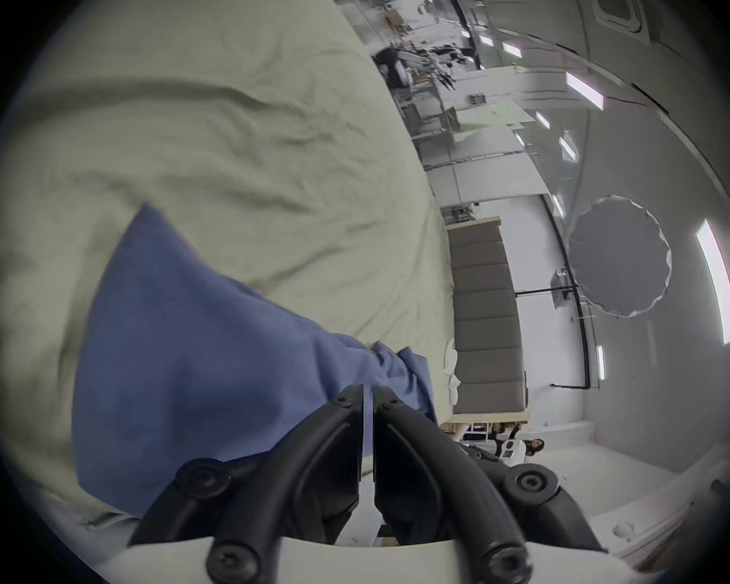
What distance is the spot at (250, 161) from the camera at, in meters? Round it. about 0.15 meters
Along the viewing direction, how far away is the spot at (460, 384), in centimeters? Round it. about 100 centimeters
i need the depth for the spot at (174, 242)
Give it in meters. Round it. about 0.10 meters
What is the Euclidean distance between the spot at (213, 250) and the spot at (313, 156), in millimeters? about 169 millimeters
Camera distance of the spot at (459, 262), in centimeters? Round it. about 128 centimeters
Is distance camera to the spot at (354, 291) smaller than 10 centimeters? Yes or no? no
